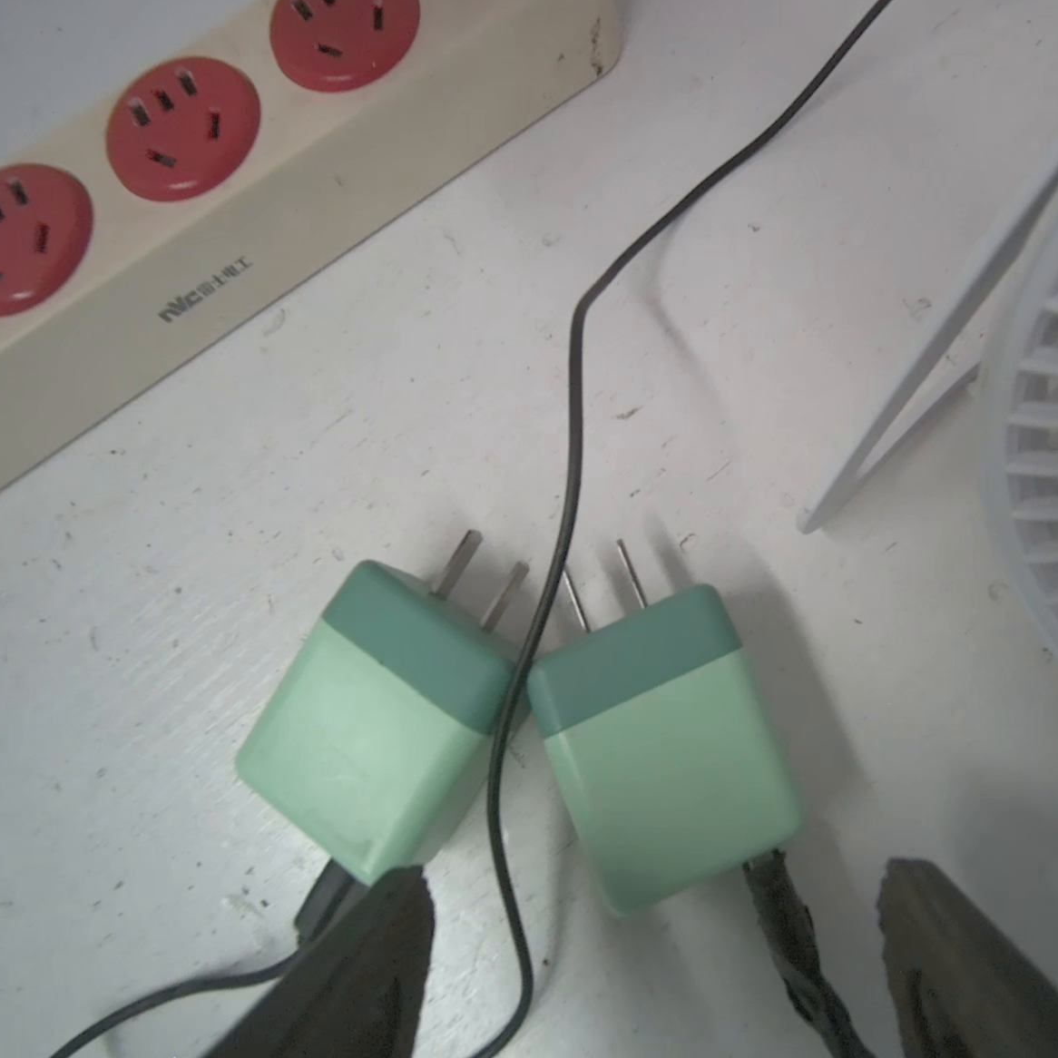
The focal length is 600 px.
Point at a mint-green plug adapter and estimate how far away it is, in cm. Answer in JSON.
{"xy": [365, 753], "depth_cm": 11.2}
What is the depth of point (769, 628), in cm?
13.7
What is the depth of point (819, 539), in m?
0.14
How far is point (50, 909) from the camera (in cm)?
13.6
